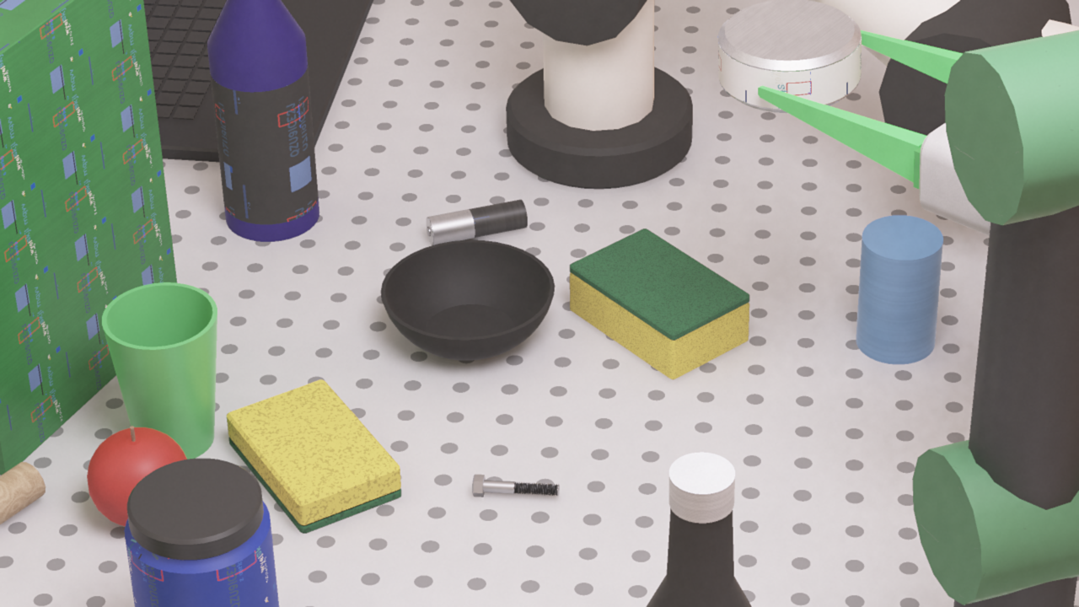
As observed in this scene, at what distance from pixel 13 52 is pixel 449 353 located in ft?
1.168

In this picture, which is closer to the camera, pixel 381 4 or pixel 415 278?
pixel 415 278

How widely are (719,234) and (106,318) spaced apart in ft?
1.533

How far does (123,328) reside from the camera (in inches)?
67.21

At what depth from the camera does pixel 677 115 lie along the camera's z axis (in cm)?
198.6

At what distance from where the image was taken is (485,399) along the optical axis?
1768 mm

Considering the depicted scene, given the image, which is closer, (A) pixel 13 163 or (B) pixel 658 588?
(B) pixel 658 588

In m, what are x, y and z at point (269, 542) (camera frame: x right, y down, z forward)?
(-0.151, 0.133, 1.502)

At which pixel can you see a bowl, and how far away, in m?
[468, 298], 1.850 m

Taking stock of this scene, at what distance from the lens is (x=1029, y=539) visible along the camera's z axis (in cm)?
138.7

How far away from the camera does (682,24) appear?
7.110 ft

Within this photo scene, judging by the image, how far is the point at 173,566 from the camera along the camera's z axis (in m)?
1.472

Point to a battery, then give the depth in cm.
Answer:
(476,222), 190.9 cm

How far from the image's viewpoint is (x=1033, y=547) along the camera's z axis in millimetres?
1390

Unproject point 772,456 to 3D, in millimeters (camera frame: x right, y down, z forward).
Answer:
(148, 97, 1712)

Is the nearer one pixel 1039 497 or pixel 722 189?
pixel 1039 497

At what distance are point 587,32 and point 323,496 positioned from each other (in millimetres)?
433

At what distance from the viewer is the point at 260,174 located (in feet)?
6.202

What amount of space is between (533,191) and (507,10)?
27.2 cm
